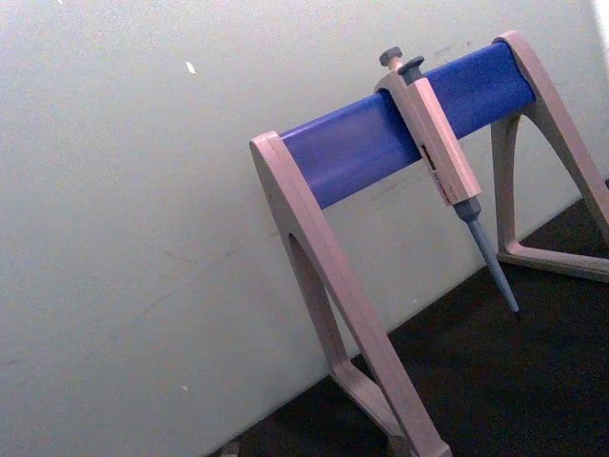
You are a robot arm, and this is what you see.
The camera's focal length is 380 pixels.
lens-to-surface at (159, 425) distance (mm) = 388
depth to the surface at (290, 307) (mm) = 414
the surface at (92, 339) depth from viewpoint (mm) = 355
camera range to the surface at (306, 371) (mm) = 431
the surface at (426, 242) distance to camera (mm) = 453
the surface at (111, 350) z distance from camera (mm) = 362
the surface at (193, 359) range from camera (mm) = 390
